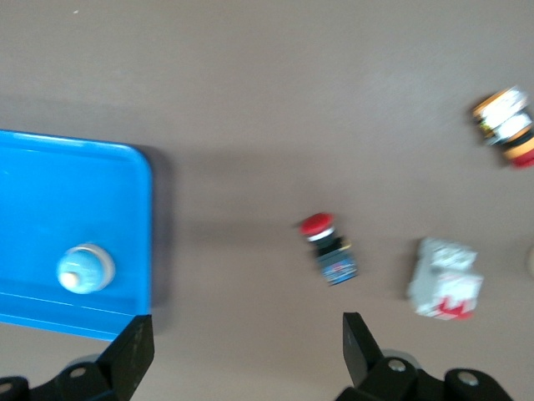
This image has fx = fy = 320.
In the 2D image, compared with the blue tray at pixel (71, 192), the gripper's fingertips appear lower.
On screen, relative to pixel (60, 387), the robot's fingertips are higher.
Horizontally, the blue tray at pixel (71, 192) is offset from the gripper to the left.
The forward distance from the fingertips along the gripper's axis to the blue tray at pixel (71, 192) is 25.9 cm.
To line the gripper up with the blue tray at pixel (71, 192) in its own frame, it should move 24.2 cm left and 4.2 cm up.
